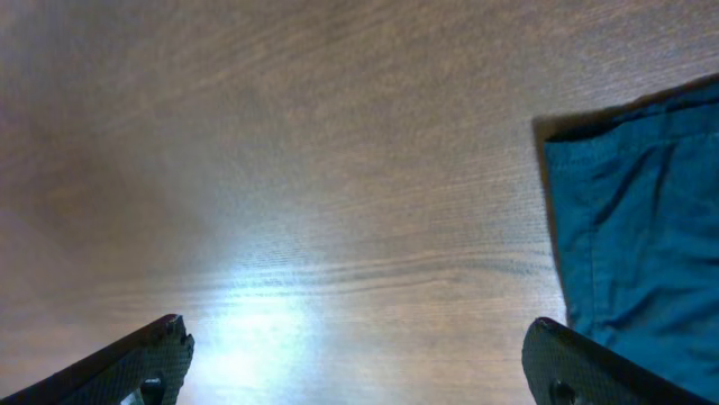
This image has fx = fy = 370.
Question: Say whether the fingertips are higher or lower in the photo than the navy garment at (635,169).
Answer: In the photo, the fingertips appear lower than the navy garment at (635,169).

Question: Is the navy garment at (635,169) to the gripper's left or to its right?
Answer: Right, I think.

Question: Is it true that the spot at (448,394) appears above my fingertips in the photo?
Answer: No.

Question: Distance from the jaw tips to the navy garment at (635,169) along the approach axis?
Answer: About 105 millimeters.

